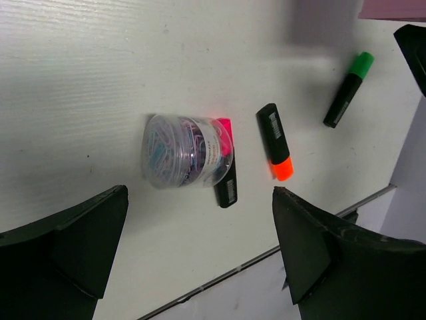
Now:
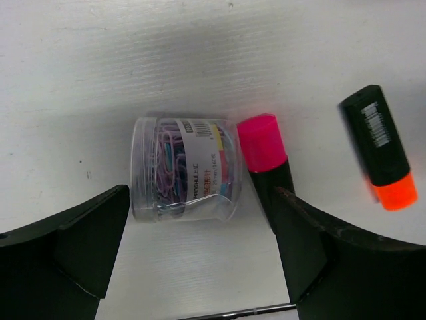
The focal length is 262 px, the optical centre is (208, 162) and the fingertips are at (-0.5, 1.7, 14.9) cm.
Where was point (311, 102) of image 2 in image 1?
[243, 111]
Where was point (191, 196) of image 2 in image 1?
[206, 162]
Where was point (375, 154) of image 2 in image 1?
[275, 143]
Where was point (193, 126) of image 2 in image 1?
[197, 119]
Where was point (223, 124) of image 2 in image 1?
[209, 120]
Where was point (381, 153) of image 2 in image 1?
[277, 143]
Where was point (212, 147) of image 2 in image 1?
[212, 132]
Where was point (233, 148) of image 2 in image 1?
[221, 133]
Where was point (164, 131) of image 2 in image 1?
[184, 121]
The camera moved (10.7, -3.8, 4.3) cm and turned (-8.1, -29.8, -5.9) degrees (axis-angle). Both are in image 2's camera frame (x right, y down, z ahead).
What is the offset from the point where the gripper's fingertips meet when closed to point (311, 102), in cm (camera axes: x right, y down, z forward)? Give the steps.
Match in image 1: (243, 111)
Lens distortion: small
Without the rotation = (243, 111) rotated by (8.1, 29.8, 5.9) degrees = (424, 65)
Disparity in x = 424 - 311 = 113 px
Pixels from centre = 424 - 208 = 216 px
Depth = (focal length × move right - pixels from centre × move ahead) / disparity = (262 × 10.7 - 216 × 4.3) / 113 = (2803.4 - 928.8) / 113 = 1874.6 / 113 = 16.6 cm
Right of the camera = (x - centre x) × depth / focal length = (311 - 208) × 16.6 / 262 = 6.5 cm
Down from the camera = (y - centre y) × depth / focal length = (102 - 162) × 16.6 / 262 = -3.8 cm
Offset = (right, down, depth) - fingertips = (6.5, -3.8, 16.6) - (-0.5, 1.7, 14.9) = (7.0, -5.5, 1.7) cm
Between the fingers? no
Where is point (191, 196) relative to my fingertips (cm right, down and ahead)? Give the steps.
Match in image 1: (206, 162)
Lens distortion: small
Without the rotation = (206, 162) rotated by (8.1, 29.8, 5.9) degrees = (358, 129)
Disparity in x = 358 - 191 = 167 px
Pixels from centre = 358 - 208 = 150 px
Depth = (focal length × move right - pixels from centre × move ahead) / disparity = (262 × 10.7 - 150 × 4.3) / 167 = (2803.4 - 645) / 167 = 2158.4 / 167 = 12.9 cm
Right of the camera = (x - centre x) × depth / focal length = (191 - 208) × 12.9 / 262 = -0.8 cm
Down from the camera = (y - centre y) × depth / focal length = (196 - 162) × 12.9 / 262 = 1.7 cm
Offset = (right, down, depth) - fingertips = (-0.8, 1.7, 12.9) - (-0.5, 1.7, 14.9) = (-0.3, 0.0, -2.0) cm
Between the fingers? maybe
